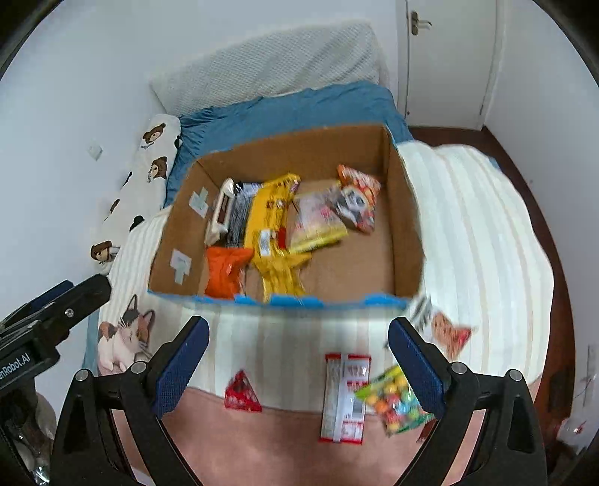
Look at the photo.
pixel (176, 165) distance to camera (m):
1.106
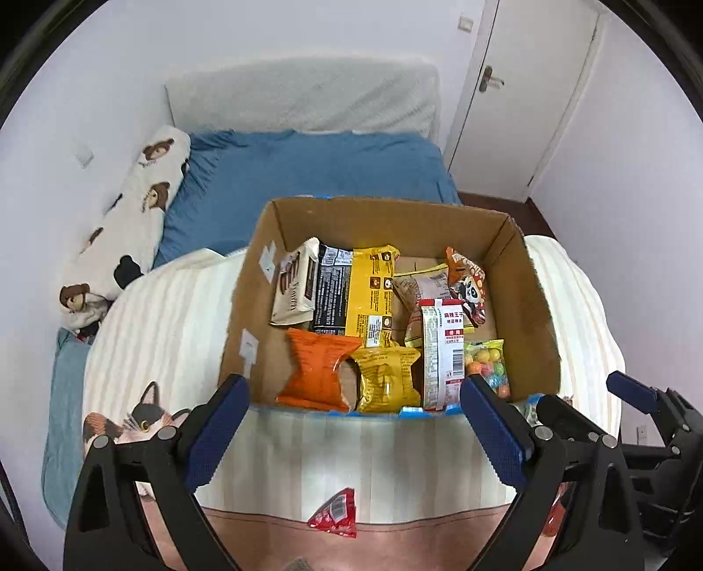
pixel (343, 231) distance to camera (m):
0.361
